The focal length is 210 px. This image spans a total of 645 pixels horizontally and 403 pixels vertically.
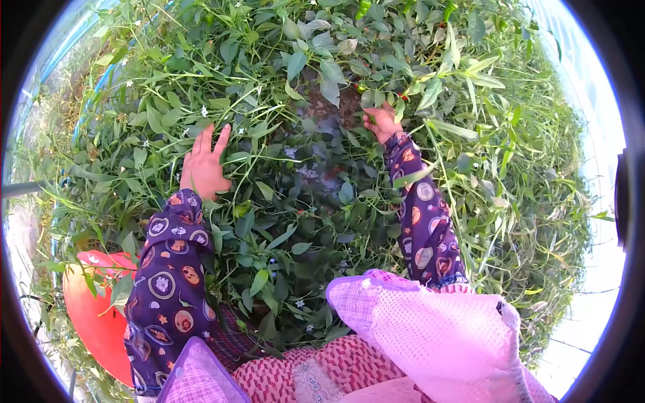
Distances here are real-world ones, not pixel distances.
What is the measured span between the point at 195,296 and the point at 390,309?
22.3 centimetres

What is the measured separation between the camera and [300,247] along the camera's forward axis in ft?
1.131

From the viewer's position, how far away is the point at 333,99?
0.321 m

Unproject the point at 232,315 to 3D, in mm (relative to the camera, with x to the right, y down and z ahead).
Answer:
(-142, 195, 288)

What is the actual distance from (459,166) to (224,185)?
0.449 m

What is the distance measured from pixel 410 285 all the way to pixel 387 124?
37.1cm

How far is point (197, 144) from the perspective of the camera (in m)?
0.344

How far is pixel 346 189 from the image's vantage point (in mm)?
384

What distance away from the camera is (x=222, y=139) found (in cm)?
35.8

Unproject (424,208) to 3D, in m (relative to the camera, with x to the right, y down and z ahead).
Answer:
(0.182, 0.014, 0.314)

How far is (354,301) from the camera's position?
0.560 ft

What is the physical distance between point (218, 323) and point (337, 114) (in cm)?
67.2

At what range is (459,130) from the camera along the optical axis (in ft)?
0.968

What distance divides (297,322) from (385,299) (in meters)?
0.357

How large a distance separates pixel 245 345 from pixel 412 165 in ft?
1.457

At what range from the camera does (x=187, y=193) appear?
0.266 meters

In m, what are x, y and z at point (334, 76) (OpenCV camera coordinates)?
(0.030, -0.206, 0.299)

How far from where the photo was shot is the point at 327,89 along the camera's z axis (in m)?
0.314
